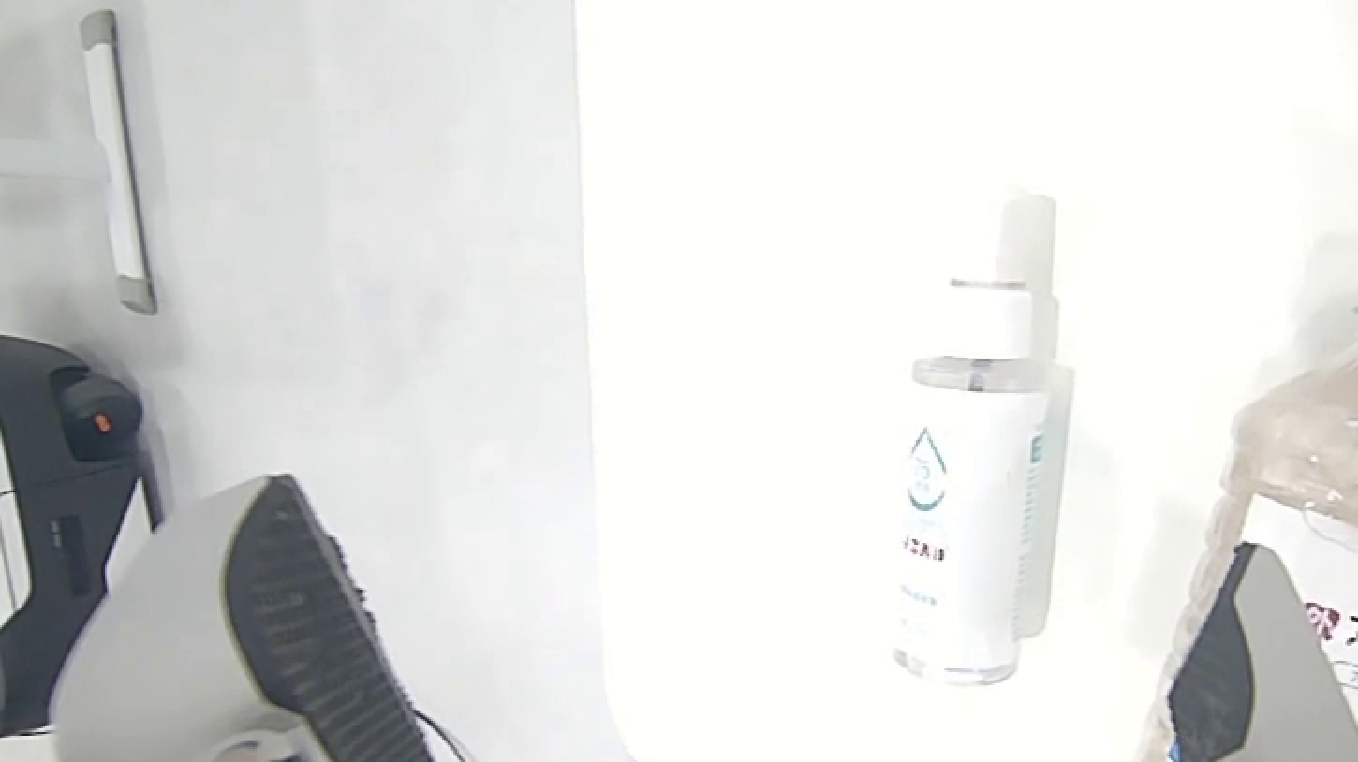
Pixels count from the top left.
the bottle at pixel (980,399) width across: 38 millimetres
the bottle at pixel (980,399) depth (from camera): 246 millimetres
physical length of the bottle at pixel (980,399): 138 millimetres
